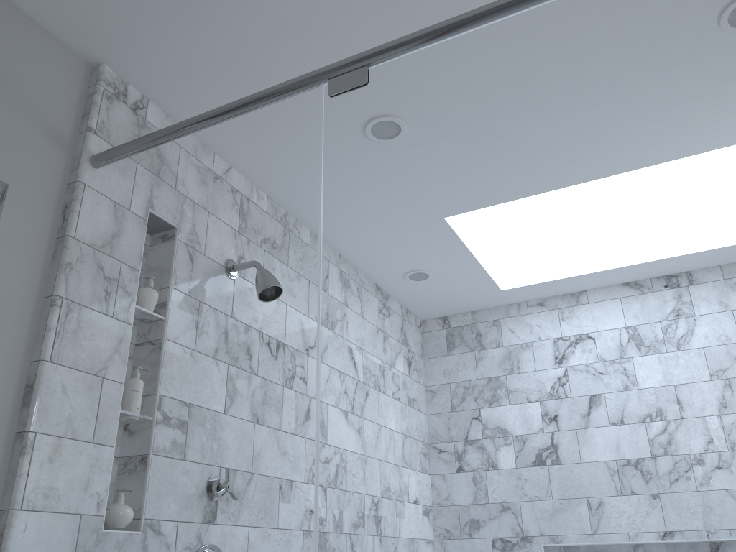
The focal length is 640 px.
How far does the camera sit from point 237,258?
5509 millimetres

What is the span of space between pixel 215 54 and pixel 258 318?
3621 millimetres

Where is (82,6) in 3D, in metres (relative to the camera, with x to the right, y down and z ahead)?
(-0.74, -0.70, 1.65)

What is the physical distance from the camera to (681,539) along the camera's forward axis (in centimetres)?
442

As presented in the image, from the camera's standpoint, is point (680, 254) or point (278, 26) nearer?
point (278, 26)

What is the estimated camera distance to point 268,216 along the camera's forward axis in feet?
19.2

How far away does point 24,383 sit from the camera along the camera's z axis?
1.46 metres

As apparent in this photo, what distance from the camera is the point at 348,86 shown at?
139 centimetres

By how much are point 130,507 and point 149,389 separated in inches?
35.1

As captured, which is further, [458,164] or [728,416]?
[458,164]

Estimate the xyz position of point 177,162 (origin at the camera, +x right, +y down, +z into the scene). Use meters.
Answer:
(-1.74, -1.04, 5.80)

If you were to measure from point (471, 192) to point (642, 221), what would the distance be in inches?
63.8

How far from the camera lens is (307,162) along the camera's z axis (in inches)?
230

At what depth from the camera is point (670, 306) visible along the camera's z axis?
5495mm

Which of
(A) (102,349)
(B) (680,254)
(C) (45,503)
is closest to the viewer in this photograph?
(C) (45,503)

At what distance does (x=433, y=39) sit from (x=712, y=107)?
4.47m

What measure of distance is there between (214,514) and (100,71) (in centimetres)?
318

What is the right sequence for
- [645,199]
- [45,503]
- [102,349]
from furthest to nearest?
[645,199] > [102,349] > [45,503]

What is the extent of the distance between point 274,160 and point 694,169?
13.5 ft

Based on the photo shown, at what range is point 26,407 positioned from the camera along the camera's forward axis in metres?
1.43

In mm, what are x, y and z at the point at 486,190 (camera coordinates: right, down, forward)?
(1043, -753, 5588)

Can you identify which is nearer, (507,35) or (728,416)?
(728,416)

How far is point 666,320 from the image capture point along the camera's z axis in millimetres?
5443
